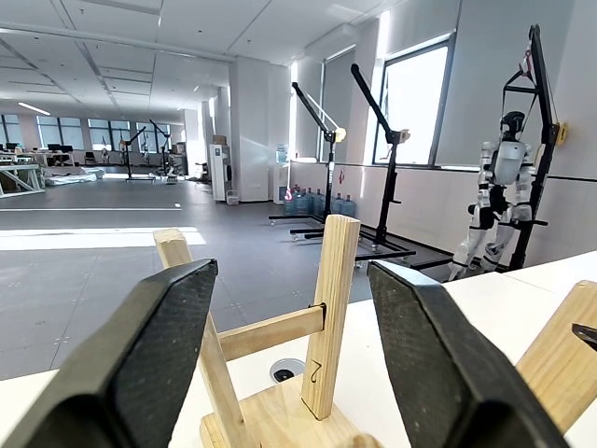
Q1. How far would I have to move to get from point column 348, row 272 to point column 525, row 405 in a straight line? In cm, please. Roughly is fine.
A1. around 20 cm

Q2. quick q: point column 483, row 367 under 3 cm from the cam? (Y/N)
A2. N

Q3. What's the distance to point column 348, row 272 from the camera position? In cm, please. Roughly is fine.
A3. around 26 cm

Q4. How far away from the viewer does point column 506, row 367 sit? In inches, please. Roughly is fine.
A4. around 3 in

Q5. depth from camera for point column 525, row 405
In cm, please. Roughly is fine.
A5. around 6 cm

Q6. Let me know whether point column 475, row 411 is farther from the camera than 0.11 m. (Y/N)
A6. N

